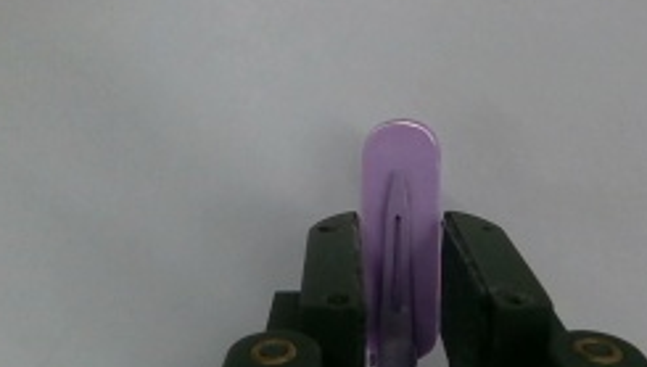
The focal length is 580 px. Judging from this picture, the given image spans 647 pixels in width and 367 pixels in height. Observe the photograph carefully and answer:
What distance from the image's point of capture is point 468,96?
0.131 metres

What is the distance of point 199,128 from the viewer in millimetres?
137

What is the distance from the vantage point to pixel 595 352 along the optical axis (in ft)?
0.225

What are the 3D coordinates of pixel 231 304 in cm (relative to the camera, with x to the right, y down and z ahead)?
(-2.1, 2.8, 13.3)

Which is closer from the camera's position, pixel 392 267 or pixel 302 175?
pixel 392 267

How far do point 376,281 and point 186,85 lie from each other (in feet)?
0.245

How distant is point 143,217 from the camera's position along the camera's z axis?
0.137 meters

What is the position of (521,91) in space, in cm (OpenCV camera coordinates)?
(4.5, -2.1, 13.0)

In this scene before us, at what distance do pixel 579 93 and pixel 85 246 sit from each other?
12.0 cm

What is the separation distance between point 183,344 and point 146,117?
0.054 metres

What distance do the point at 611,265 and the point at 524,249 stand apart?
20mm

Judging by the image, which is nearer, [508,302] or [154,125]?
[508,302]

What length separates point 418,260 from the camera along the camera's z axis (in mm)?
87

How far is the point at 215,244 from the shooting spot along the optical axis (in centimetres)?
13.5

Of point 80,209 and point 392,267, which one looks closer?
point 392,267

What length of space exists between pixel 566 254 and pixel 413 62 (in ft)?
0.184

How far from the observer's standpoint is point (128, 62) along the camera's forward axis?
0.140 metres

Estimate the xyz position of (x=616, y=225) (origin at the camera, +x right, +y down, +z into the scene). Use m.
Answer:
(0.066, 0.009, 0.126)

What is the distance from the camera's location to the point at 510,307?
0.070 metres

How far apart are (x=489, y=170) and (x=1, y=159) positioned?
0.115 metres

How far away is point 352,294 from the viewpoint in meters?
0.077
